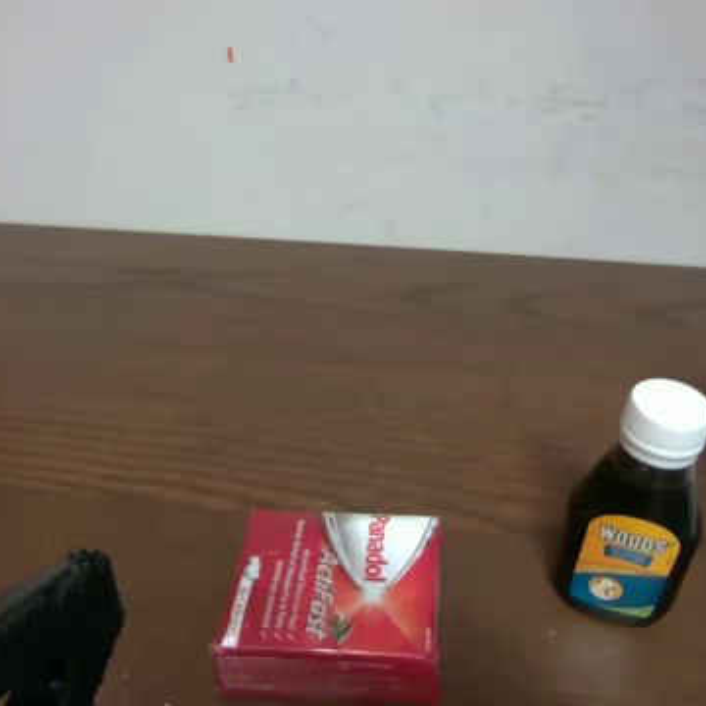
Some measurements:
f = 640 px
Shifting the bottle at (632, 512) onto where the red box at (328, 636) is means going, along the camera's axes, 11.6 centimeters to the left, 4.4 centimeters down and 0.7 centimeters back.
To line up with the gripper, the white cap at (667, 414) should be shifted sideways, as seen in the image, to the left.
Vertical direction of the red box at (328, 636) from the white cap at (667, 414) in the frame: down
